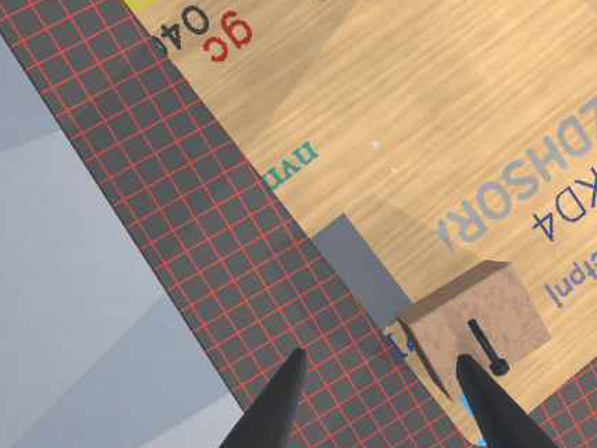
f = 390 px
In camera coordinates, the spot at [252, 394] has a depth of 9 inches.
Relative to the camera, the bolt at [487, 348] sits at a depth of 8 inches.
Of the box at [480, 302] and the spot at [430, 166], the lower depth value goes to the box at [480, 302].
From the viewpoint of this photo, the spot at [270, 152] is 10 inches away.
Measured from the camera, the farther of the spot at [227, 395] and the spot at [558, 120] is the spot at [227, 395].
